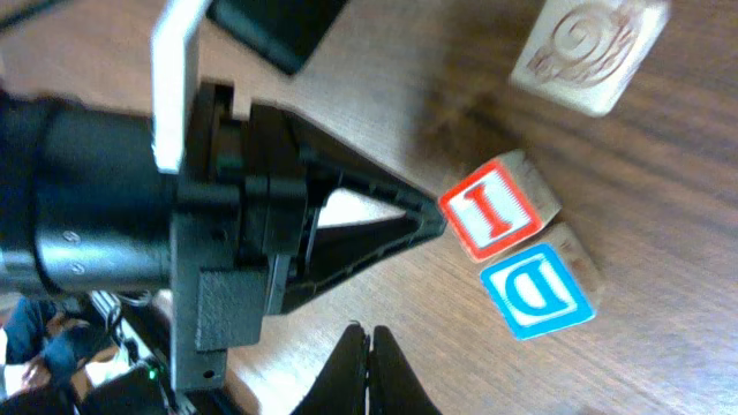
the red-lettered pale wooden cube at (496, 210) depth value: 5.2 in
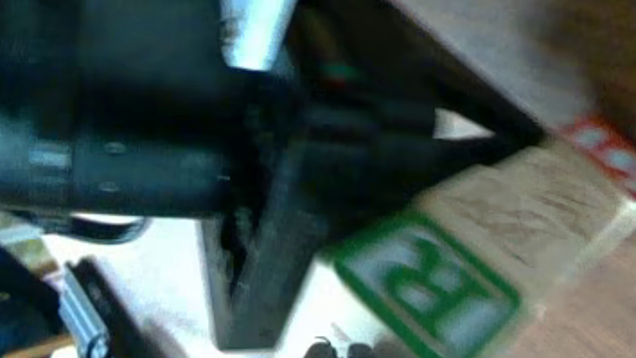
pixel (69, 214) depth value: 5.1 in
